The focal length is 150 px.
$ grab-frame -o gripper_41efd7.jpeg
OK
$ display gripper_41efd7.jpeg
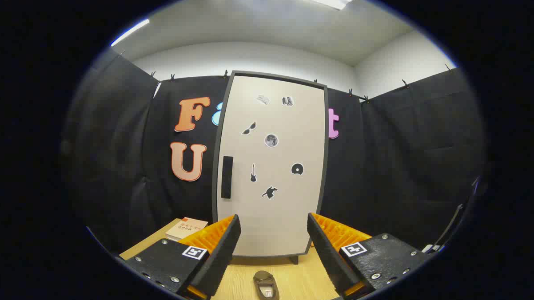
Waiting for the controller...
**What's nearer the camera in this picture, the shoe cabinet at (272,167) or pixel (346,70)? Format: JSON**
{"result": "shoe cabinet at (272,167)"}

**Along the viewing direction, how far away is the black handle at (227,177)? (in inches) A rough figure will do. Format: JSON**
{"result_in": 16}

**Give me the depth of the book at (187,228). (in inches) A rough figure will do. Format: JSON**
{"result_in": 22}

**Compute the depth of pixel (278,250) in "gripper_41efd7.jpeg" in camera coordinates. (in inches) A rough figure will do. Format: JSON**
{"result_in": 17}

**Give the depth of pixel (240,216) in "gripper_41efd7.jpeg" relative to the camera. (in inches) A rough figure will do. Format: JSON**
{"result_in": 17}

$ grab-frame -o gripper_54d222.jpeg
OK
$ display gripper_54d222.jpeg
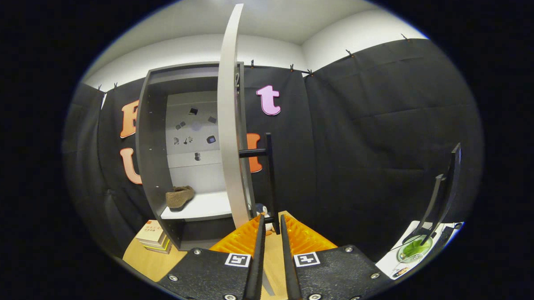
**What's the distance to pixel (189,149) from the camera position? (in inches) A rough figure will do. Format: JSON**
{"result_in": 24}

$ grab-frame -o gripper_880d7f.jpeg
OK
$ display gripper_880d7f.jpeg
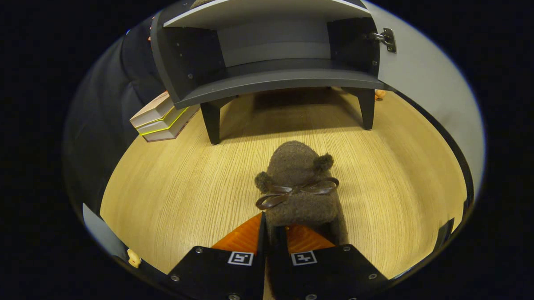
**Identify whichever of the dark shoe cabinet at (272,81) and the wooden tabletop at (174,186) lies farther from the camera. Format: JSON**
{"result": "wooden tabletop"}

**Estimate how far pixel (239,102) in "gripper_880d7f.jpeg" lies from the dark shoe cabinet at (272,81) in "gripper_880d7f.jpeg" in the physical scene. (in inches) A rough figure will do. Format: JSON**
{"result_in": 10}

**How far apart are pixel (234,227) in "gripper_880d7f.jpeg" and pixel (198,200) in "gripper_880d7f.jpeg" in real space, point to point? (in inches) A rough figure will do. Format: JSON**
{"result_in": 3}

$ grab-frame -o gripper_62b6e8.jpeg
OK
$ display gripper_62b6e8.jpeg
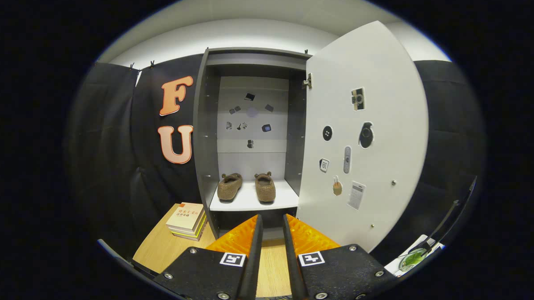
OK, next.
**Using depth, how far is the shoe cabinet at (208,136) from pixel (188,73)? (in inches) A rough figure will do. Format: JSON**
{"result_in": 26}

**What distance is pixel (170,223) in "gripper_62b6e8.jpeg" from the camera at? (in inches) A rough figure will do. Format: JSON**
{"result_in": 20}

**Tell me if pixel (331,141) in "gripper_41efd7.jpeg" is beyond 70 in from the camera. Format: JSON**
{"result": false}

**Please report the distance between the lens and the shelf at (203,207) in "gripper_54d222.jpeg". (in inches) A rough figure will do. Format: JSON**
{"result_in": 18}

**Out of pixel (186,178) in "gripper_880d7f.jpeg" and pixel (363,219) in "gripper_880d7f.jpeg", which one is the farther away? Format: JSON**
{"result": "pixel (186,178) in \"gripper_880d7f.jpeg\""}

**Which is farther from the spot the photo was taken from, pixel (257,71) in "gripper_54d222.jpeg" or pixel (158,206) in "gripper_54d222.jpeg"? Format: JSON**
{"result": "pixel (257,71) in \"gripper_54d222.jpeg\""}

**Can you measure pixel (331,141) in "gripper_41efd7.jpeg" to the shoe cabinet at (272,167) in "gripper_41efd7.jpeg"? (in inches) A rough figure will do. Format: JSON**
{"result_in": 30}

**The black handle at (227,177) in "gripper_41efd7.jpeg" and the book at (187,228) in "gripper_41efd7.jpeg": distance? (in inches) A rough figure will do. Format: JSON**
{"result_in": 20}

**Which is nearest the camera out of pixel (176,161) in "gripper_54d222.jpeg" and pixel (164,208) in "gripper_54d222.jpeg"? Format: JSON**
{"result": "pixel (164,208) in \"gripper_54d222.jpeg\""}

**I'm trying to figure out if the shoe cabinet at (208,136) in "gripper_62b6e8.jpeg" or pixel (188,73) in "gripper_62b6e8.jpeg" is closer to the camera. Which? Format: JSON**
{"result": "shoe cabinet at (208,136) in \"gripper_62b6e8.jpeg\""}

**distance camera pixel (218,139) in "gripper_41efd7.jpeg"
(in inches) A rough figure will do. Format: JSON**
{"result_in": 17}

